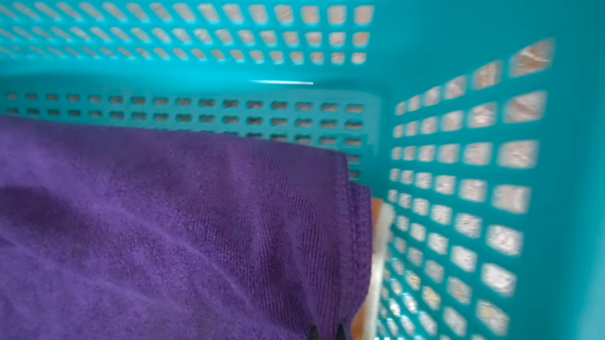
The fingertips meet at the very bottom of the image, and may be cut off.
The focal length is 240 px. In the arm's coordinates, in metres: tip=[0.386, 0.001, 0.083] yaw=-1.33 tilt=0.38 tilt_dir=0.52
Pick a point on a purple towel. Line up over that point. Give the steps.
Purple towel: pixel (162, 247)
Where the gripper would land: (330, 289)
Gap right in the image ≈ -0.090 m
Gap up in the image ≈ 0.021 m
Image right, in the arm's axes = (cos(yaw), sin(yaw)) = (cos(-1.33), sin(-1.33)) = (0.238, -0.971)
Image up, in the arm's axes = (-sin(yaw), cos(yaw)) = (0.971, 0.238)
Move = gap right × image right + gap up × image up = -0.090 × (0.238, -0.971) + 0.021 × (0.971, 0.238) = (-0.001, 0.092) m
Goal = tip + move = (0.386, 0.001) + (-0.001, 0.092) = (0.385, 0.093) m
Distance to move = √((-0.001)² + 0.092²) = 0.092 m
Lined up before the move (within 0.02 m)? 0.092 ≥ 0.02, so no
